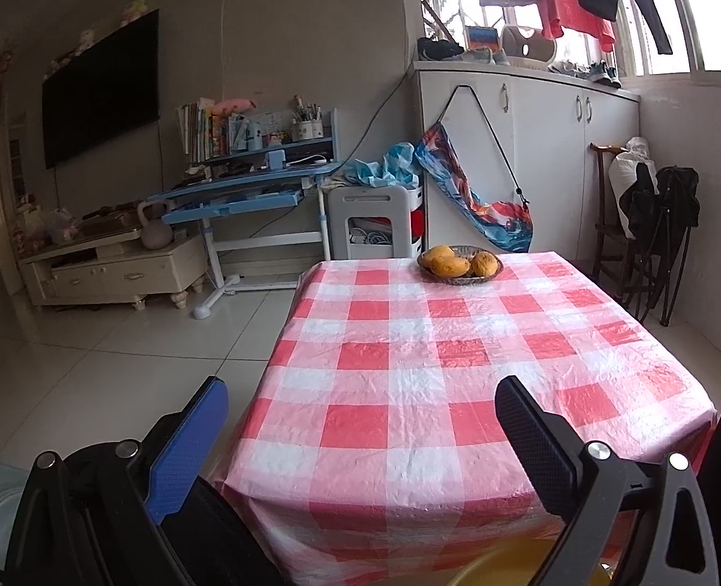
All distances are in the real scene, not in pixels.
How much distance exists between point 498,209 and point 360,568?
1.338 m

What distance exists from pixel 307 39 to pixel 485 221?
119.9 centimetres

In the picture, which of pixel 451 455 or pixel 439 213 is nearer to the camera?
pixel 451 455

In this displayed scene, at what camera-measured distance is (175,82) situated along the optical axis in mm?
1310

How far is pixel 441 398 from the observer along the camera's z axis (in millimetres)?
300

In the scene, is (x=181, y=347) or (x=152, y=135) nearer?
(x=181, y=347)

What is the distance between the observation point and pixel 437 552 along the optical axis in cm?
25.3

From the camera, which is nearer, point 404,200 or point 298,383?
point 298,383

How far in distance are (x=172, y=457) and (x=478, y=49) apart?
5.340ft

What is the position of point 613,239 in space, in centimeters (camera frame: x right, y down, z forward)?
(113.9, -23.3, 116.5)

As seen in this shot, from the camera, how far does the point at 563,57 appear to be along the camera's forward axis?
48.57 inches

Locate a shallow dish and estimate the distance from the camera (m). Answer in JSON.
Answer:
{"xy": [461, 277], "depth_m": 0.541}

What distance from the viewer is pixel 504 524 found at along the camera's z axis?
0.211 meters

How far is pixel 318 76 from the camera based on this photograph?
1325 millimetres

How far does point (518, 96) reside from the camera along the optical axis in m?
1.117

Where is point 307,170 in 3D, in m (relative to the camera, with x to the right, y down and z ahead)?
(-0.175, -0.403, 1.040)

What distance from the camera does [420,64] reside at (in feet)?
3.623

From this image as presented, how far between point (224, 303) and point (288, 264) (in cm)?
41.3
